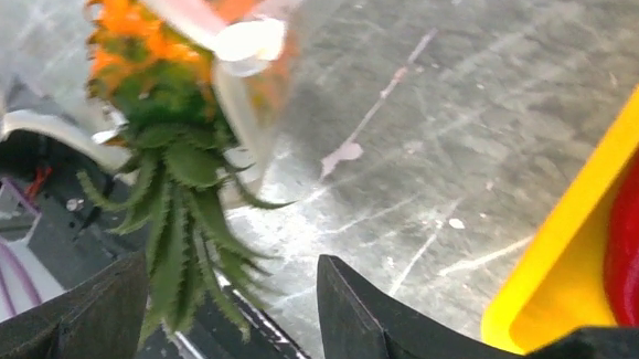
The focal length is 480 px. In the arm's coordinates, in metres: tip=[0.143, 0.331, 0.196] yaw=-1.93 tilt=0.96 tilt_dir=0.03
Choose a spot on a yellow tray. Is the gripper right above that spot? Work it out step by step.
Yellow tray: pixel (550, 301)
Going straight down, the gripper lands at: (378, 230)
Gap right in the image ≈ 0.095 m
Gap up in the image ≈ -0.035 m
Image right, in the arm's axes = (cos(yaw), sin(yaw)) = (cos(-1.93), sin(-1.93)) = (-0.352, -0.936)
Image up, in the arm's axes = (-sin(yaw), cos(yaw)) = (0.936, -0.352)
Move = gap right × image right + gap up × image up = 0.095 × (-0.352, -0.936) + (-0.035) × (0.936, -0.352) = (-0.066, -0.077) m
Goal = tip + move = (0.143, 0.331) + (-0.066, -0.077) = (0.077, 0.254) m
Length of the move = √((-0.066)² + (-0.077)²) = 0.101 m
Lined up (within 0.02 m)? 0.101 ≥ 0.02, so no
